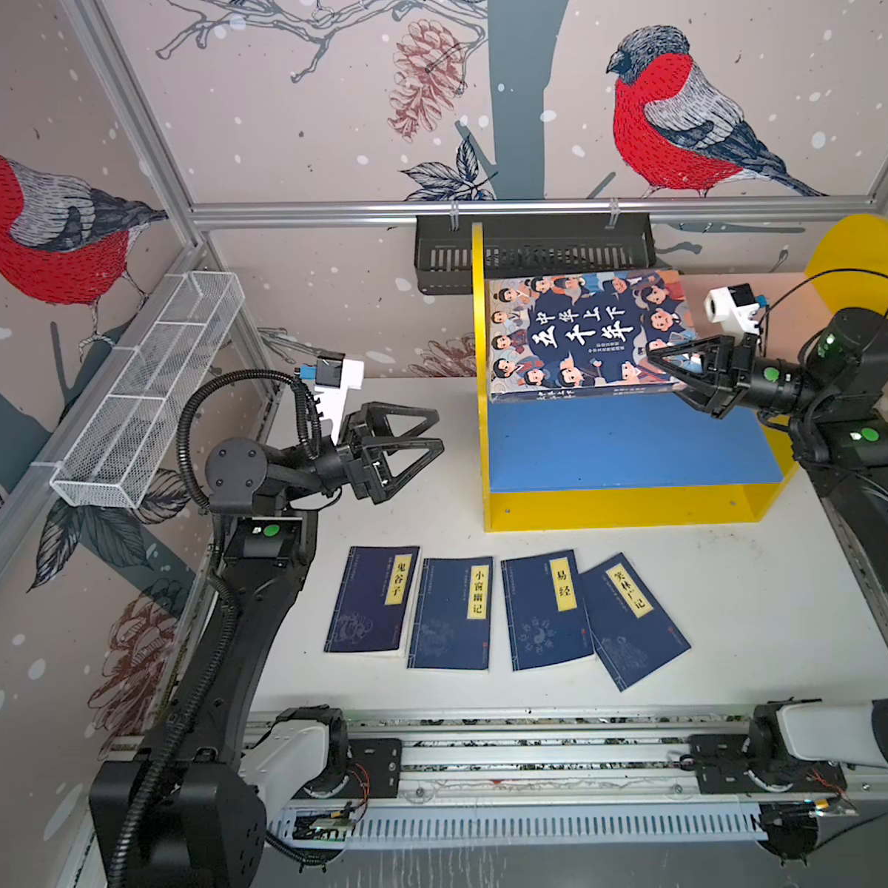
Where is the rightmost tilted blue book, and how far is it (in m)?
(628, 627), 0.858 m
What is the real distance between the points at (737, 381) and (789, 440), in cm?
8.3
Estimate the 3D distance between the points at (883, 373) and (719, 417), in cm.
16.5
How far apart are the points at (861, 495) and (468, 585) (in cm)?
60.0
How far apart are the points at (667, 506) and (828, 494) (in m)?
0.484
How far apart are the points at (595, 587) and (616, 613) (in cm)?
5.3
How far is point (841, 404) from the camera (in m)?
0.525
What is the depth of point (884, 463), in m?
0.500
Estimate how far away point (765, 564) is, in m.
0.946
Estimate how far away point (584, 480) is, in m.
0.888
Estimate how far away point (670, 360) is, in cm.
59.6
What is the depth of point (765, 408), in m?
0.575
